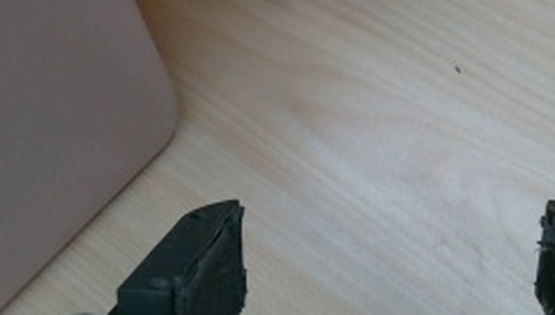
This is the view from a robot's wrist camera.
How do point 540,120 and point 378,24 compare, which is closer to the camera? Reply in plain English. It looks like point 540,120 is nearer.
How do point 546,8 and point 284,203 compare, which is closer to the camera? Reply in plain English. It looks like point 284,203 is nearer.
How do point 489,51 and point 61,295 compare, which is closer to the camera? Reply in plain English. It looks like point 61,295 is nearer.
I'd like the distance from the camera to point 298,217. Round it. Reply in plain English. Point 298,217 sits about 19 centimeters away.
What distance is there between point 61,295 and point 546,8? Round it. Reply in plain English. The distance is about 23 centimeters.
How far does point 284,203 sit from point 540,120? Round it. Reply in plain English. Approximately 11 centimeters.
